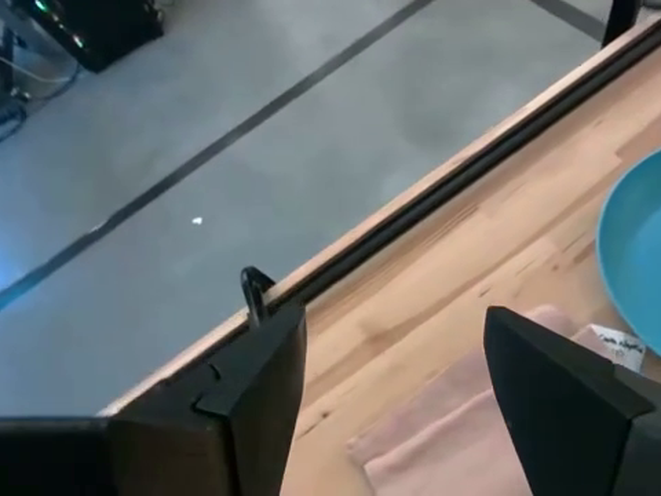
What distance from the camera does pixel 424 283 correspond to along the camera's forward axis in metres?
0.470

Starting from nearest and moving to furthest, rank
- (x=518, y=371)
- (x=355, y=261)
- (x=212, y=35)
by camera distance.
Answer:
(x=518, y=371), (x=355, y=261), (x=212, y=35)

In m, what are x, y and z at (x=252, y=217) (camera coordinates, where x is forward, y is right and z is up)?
(1.780, -0.301, 0.121)

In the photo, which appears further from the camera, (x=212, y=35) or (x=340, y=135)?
(x=212, y=35)

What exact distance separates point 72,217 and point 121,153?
380 mm

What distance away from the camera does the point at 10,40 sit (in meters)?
2.796

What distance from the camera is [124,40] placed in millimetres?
2545

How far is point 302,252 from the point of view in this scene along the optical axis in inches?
63.89

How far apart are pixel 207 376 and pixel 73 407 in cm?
199.3

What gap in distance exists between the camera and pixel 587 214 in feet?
1.432

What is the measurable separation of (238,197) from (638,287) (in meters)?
1.624

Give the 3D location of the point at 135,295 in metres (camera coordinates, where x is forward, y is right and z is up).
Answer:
(1.843, -0.776, -0.191)

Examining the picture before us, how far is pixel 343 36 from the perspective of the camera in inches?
80.15

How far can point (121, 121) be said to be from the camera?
2373 millimetres

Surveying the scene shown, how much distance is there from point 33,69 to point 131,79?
2.521ft

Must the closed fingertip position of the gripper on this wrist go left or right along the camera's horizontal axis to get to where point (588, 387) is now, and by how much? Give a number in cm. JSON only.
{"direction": "right", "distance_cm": 2.0}

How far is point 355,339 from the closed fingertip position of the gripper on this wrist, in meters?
0.372

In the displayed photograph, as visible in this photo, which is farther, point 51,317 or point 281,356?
point 51,317

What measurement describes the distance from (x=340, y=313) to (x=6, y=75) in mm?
3128

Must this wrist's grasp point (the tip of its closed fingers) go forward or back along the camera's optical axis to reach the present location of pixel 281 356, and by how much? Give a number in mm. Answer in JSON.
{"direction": "back", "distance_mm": 26}

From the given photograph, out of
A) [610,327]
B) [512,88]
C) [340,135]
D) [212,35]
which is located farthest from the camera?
[212,35]

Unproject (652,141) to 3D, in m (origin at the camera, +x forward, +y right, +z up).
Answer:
(0.442, 0.339, 0.113)

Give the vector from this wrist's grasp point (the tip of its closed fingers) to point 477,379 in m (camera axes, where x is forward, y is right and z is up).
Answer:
(0.294, 0.118, -0.102)

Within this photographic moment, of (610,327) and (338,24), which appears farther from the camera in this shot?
(338,24)

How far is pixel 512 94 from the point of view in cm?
156.7

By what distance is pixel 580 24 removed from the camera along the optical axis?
5.212ft

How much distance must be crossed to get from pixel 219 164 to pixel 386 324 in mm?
1661
